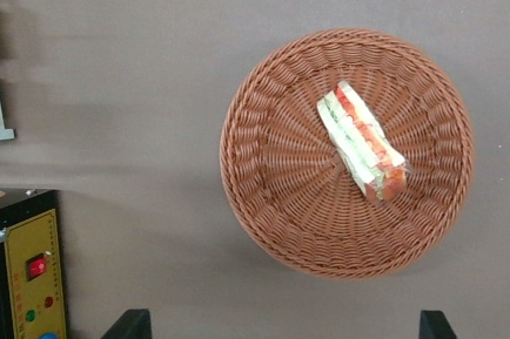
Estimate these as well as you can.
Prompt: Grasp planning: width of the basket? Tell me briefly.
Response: I'd say 29.2 centimetres.

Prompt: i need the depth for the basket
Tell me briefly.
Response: It's 57.8 centimetres away.

